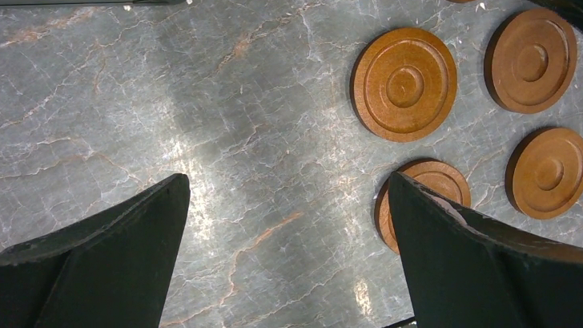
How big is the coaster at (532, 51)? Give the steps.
Real span ≈ 10.7 cm
Edge pixels: (530, 10), (530, 113)
Span in pixels = 113 - 10 = 103 px
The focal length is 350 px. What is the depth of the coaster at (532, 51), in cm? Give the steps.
Depth = focal length * real span / span in pixels = 350 * 10.7 / 103 = 36.4 cm
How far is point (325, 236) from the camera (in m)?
0.356
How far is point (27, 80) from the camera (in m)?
0.271
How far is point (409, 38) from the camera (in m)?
0.325
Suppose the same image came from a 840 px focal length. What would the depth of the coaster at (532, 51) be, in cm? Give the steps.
Depth = focal length * real span / span in pixels = 840 * 10.7 / 103 = 87.3 cm
